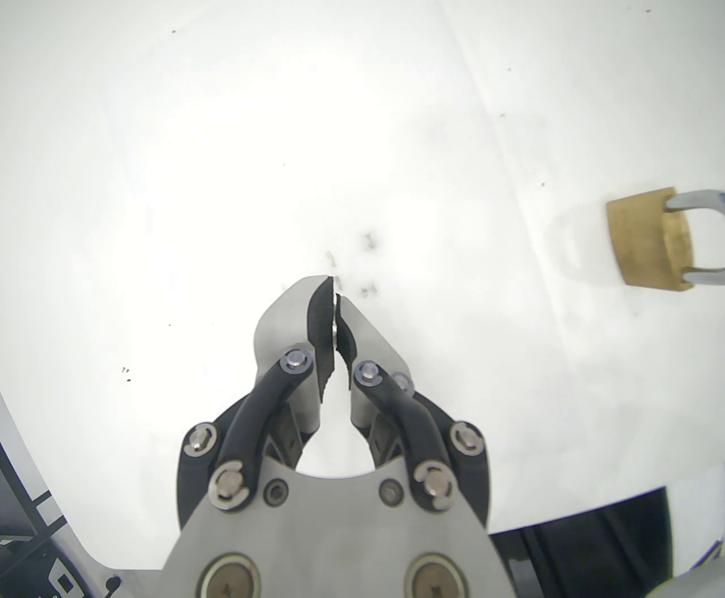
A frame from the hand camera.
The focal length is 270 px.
As far as I can tell, the surface at (622,524) is 39 cm from the camera.
The distance from the camera to the surface at (96,56) is 16 cm.
Measured in 3D, the distance from the surface at (486,314) to the surface at (610,282) is 7 cm.
The range from the camera to the surface at (610,282) is 14 cm.
Measured in 3D, the distance from the surface at (96,56) to the surface at (216,47) is 9 cm.
Looking through the camera, the surface at (486,314) is about 15 cm away.
The z-distance from the camera to the surface at (58,261) is 19 cm.
